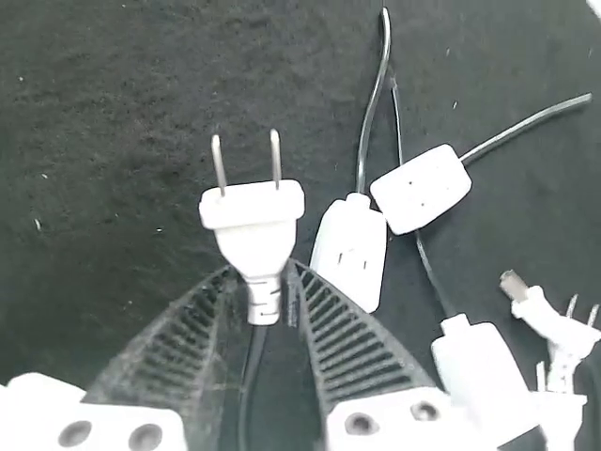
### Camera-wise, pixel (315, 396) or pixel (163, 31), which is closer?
pixel (315, 396)

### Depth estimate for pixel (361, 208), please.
0.199 meters

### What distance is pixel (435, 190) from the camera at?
0.205 meters

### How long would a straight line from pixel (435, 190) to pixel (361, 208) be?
0.038 meters

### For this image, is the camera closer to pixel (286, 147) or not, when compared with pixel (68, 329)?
no

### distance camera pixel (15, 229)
0.173 meters

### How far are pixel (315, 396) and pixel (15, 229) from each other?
0.150 meters

